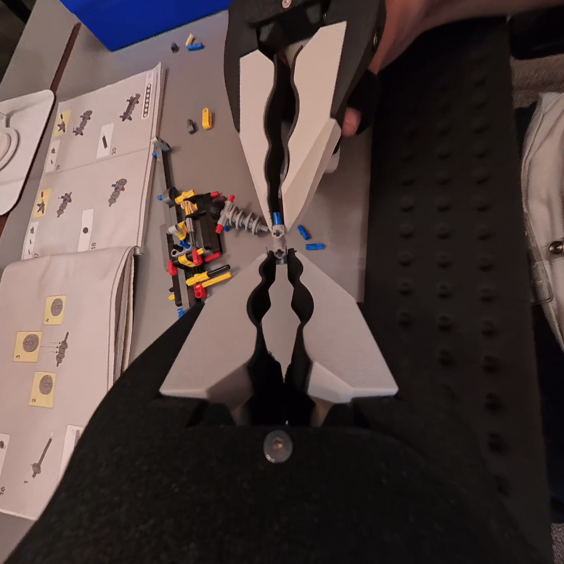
Which is more close to camera, the spot at (383, 368) or the spot at (371, 189)? -> spot at (383, 368)
Is it the case that the spot at (468, 374) is closer to the camera than the spot at (458, 194)? Return a boolean. -> true
Camera distance of the spot at (261, 226) (millimeters)? Just the number. -> 221
